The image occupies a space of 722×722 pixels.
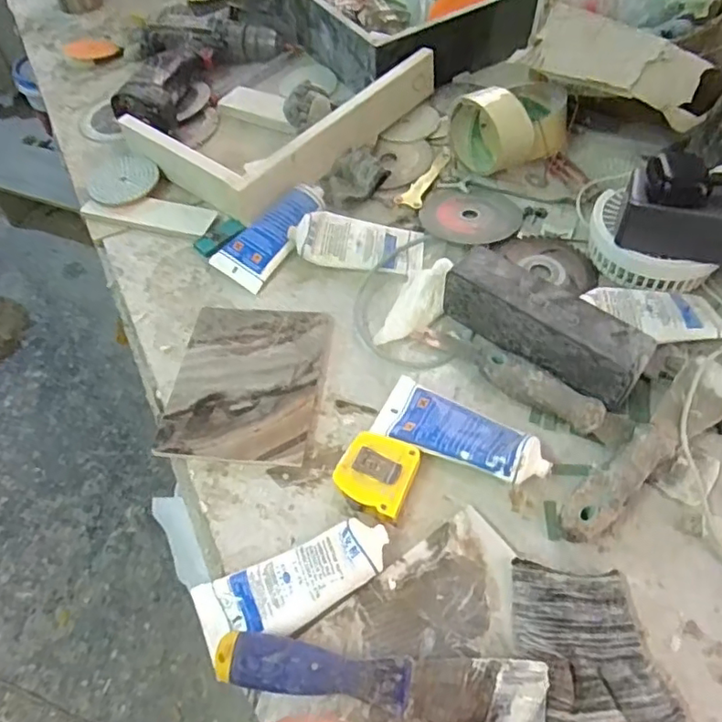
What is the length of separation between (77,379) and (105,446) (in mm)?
274

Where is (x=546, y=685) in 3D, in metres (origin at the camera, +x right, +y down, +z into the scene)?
(0.106, 0.187, 0.343)

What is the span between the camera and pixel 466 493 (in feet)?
1.461

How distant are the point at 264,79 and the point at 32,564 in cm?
129.6

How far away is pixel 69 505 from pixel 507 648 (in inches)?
56.61

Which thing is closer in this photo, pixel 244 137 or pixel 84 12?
pixel 244 137

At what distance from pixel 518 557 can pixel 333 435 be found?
16.6 cm

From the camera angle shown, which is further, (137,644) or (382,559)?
(137,644)

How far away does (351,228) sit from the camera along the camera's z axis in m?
0.575

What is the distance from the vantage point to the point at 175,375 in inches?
20.37

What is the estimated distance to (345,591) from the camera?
381 millimetres

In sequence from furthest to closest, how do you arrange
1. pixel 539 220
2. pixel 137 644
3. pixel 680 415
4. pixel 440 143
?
pixel 137 644 → pixel 440 143 → pixel 539 220 → pixel 680 415

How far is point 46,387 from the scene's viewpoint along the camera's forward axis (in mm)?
1753

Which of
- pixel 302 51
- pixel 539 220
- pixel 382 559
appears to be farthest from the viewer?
pixel 302 51

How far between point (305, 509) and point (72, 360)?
1.574 metres

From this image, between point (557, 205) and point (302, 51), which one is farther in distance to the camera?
point (302, 51)

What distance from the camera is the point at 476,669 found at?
0.351 meters

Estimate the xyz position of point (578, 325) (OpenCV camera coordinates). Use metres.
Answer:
(0.164, -0.026, 0.449)

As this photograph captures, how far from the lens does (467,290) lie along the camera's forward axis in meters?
0.490

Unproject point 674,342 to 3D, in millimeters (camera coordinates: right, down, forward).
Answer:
(259, -15, 494)

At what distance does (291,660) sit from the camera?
0.354 metres

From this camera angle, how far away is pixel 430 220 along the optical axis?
1.974 feet

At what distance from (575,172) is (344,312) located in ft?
0.978
